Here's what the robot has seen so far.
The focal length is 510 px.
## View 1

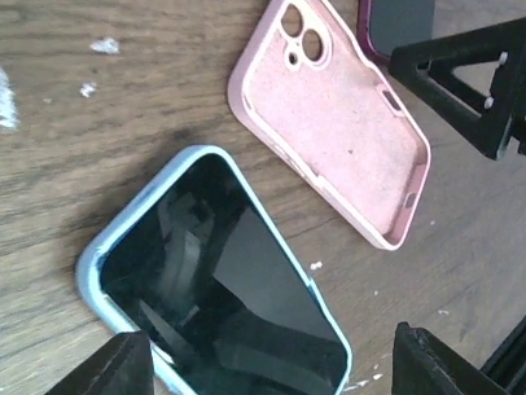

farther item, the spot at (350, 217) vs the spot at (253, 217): The spot at (350, 217).
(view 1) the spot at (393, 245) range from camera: 11.6 inches.
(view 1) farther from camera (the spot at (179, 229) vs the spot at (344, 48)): The spot at (344, 48).
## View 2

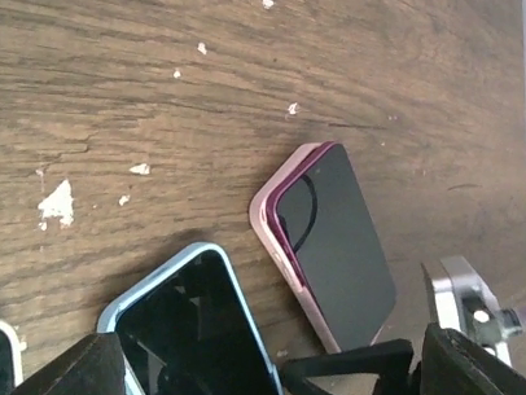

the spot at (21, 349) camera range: 8.1 inches.
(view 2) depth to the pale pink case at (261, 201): 11.3 inches.
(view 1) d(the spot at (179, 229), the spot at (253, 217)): 1.5 inches.
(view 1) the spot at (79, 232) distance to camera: 6.8 inches.
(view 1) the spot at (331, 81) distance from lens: 10.2 inches.
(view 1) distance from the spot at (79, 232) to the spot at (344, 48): 6.5 inches.
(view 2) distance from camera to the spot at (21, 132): 8.0 inches.
